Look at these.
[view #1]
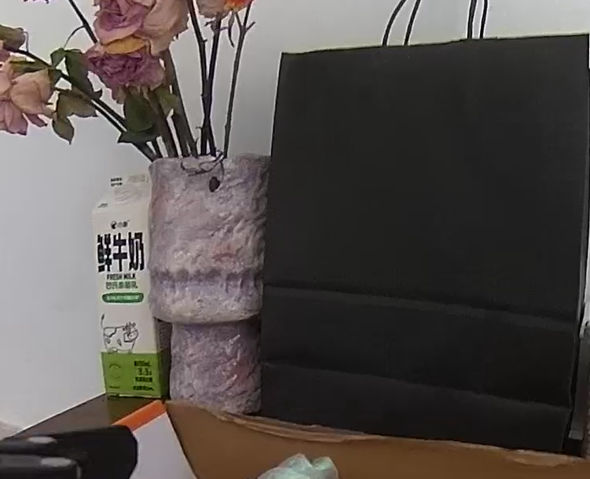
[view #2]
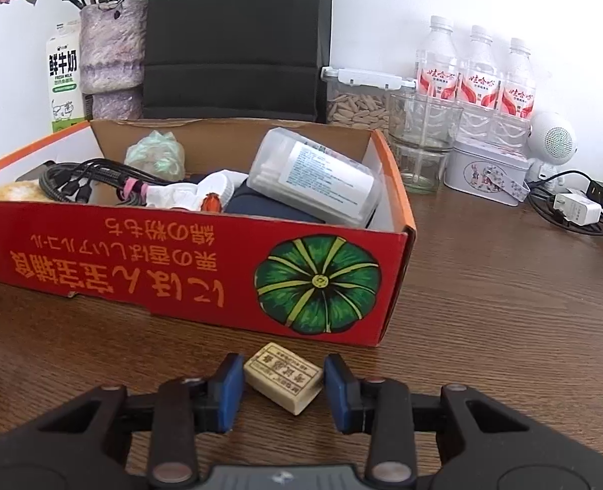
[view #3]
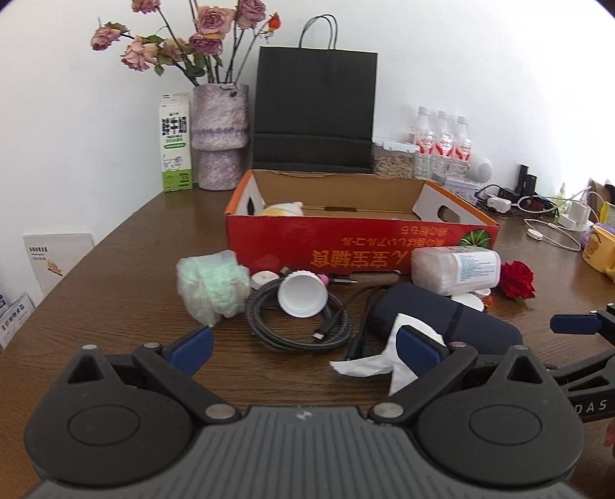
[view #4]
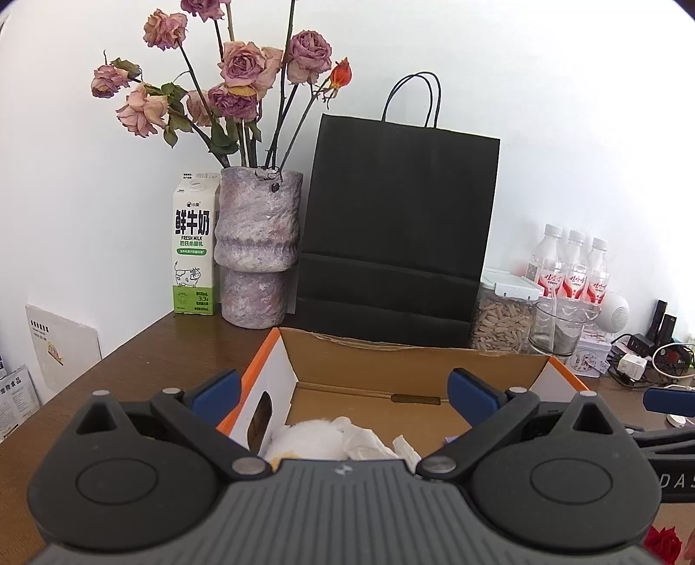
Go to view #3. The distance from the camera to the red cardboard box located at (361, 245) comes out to 0.302m.
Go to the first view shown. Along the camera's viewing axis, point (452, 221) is 0.409m out.
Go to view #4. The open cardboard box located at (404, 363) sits 0.341m from the camera.
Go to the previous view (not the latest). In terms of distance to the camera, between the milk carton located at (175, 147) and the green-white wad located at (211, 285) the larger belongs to the milk carton.
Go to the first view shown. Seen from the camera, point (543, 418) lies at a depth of 0.371m.
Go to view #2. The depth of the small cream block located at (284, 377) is 0.147m.
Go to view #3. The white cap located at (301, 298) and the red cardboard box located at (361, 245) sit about 0.094m from each other.
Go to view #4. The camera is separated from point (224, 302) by 0.498m.
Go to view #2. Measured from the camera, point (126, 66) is 0.475m away.
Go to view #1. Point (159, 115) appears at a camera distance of 0.518m.
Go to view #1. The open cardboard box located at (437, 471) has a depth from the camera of 0.294m.
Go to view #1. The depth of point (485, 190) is 0.395m.
